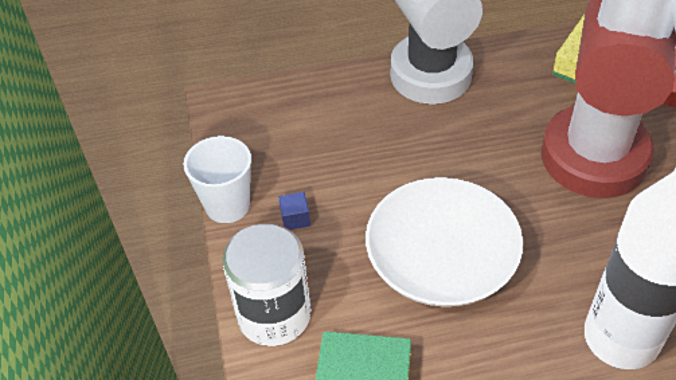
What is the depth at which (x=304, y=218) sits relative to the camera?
0.90 m

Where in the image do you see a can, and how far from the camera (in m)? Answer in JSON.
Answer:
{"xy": [268, 283], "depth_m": 0.741}

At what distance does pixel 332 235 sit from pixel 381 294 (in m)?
0.09

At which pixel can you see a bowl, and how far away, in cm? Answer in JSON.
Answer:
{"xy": [444, 242], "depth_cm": 89.0}

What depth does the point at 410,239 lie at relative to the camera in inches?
35.19

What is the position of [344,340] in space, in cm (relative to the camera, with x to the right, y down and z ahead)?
(0.7, 14.3, 79.0)

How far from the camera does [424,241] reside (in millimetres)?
892

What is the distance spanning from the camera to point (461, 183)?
0.89m

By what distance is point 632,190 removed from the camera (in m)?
0.92

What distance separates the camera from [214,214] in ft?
2.99

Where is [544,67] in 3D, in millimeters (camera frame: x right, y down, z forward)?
(267, -157, 1063)

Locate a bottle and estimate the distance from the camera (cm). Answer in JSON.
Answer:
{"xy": [661, 251], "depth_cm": 64.9}

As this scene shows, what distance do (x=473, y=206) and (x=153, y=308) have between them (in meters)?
1.10

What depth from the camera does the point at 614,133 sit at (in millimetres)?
875

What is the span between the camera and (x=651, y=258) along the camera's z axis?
66.0 centimetres
